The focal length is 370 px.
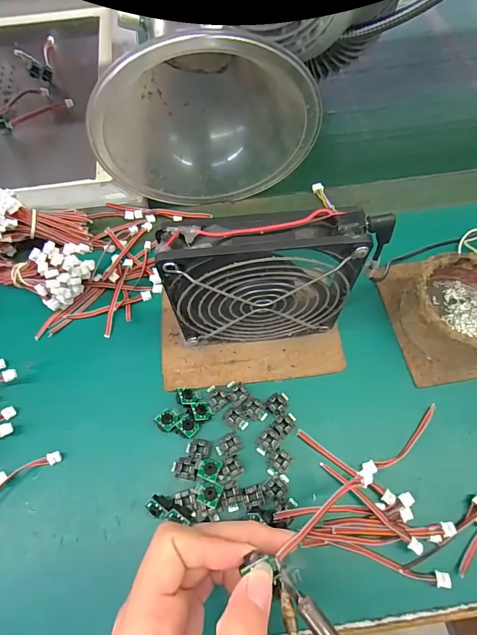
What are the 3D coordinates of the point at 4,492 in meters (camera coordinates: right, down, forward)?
(-0.165, 0.124, 0.262)

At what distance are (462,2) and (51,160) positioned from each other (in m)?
0.593

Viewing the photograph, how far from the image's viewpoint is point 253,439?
271mm

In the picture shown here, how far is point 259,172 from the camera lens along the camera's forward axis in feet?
1.150

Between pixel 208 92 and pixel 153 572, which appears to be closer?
pixel 153 572

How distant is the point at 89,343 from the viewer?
1.014 feet

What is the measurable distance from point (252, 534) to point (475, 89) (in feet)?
1.785

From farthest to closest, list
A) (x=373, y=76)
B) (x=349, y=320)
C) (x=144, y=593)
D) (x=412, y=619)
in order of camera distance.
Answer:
(x=373, y=76)
(x=349, y=320)
(x=412, y=619)
(x=144, y=593)

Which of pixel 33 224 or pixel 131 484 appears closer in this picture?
pixel 131 484

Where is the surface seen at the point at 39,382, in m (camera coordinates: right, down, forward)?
(-0.160, 0.053, 0.298)

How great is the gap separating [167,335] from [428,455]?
0.708 ft

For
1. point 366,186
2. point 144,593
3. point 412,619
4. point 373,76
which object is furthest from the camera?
point 373,76

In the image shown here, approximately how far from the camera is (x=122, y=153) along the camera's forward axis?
0.305 m

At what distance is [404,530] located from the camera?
9.29 inches

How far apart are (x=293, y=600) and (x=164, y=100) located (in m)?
0.371

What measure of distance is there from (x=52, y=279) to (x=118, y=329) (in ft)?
0.210

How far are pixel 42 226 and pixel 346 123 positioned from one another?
0.346 meters

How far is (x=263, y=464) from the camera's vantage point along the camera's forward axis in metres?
0.262

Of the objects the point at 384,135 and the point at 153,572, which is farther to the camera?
the point at 384,135

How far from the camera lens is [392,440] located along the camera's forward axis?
0.268 m

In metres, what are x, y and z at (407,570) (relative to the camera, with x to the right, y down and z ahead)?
(0.106, 0.159, 0.233)

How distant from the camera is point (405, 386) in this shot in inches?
11.26

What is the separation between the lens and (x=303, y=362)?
29.6cm
